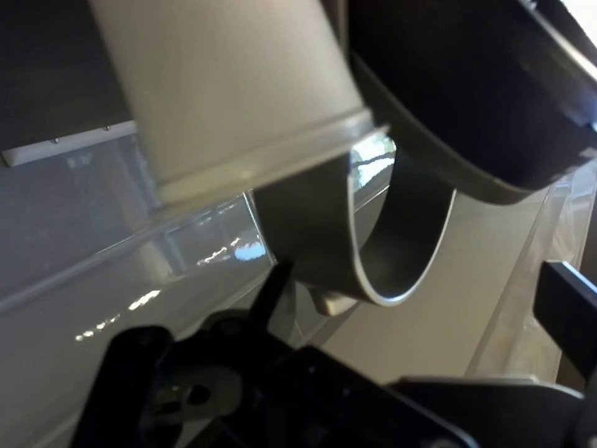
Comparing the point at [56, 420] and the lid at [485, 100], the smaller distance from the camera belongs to the lid at [485, 100].
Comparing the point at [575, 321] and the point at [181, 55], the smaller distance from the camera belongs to the point at [181, 55].
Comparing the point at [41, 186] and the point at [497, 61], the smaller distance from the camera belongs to the point at [497, 61].
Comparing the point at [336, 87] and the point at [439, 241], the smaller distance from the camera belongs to the point at [336, 87].
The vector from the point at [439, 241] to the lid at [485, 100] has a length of 109 mm.
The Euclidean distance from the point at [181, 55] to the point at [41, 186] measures 340 mm.
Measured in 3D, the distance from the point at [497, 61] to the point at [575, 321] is 80 mm.
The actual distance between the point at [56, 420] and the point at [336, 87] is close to 374 mm.
